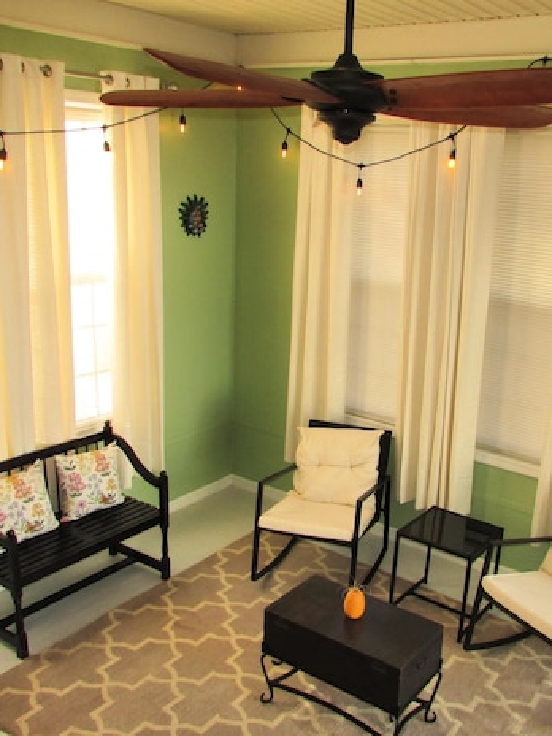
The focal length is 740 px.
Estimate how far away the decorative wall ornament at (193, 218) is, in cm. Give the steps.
Edges: (193, 193), (193, 237)
True size ≈ 27.7 cm
Apparent size = 237 - 193 = 44 px
Depth = focal length * true size / apparent size = 740 * 27.7 / 44 = 465.9 cm
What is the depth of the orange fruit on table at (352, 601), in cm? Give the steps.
Edges: (354, 586), (354, 620)
True size ≈ 14.3 cm
Apparent size = 620 - 586 = 34 px
Depth = focal length * true size / apparent size = 740 * 14.3 / 34 = 311.2 cm
